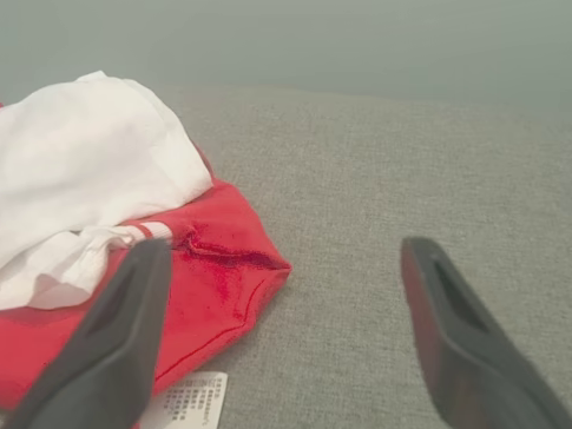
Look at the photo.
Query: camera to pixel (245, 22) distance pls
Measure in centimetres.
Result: 72 cm
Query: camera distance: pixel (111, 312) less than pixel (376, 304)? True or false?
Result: true
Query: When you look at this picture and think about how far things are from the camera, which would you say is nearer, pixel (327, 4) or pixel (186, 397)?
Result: pixel (186, 397)
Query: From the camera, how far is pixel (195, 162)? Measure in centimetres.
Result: 30 cm
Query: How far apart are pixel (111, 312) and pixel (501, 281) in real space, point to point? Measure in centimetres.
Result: 21 cm
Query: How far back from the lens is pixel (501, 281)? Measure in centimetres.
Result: 26 cm
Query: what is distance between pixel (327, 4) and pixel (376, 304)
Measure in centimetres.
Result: 53 cm
